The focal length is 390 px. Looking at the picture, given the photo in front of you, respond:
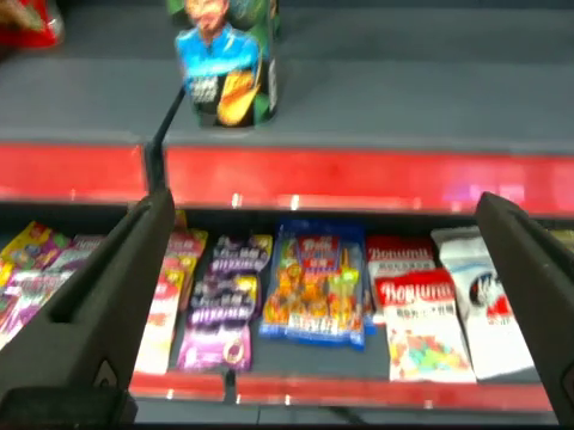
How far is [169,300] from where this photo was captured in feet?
2.02

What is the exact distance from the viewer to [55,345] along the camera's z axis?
73 mm

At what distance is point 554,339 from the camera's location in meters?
0.09

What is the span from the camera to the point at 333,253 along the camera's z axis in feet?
2.19

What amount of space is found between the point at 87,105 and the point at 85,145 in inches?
2.17

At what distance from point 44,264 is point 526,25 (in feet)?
2.66

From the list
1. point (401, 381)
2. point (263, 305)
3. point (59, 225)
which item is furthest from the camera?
point (59, 225)

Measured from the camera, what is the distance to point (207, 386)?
1.868ft

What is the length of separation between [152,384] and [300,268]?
0.28 m

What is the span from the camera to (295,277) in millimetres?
637

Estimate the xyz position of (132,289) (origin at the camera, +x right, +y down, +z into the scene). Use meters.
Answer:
(-0.038, 0.018, 0.096)

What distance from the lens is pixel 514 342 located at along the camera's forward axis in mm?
566

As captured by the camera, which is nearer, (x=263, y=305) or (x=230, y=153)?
(x=230, y=153)

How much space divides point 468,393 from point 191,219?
1.805 feet

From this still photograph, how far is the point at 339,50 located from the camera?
1.278ft

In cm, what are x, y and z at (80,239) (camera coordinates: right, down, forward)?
(-39.5, 4.7, 75.9)

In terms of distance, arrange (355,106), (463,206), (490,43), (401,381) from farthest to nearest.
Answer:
(401,381)
(490,43)
(355,106)
(463,206)

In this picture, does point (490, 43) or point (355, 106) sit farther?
point (490, 43)

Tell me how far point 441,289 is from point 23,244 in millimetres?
751

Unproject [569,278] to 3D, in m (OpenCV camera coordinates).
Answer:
(0.064, 0.015, 0.087)

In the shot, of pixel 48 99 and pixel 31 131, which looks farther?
pixel 48 99

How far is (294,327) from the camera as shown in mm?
580

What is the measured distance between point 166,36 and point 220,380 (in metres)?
0.45
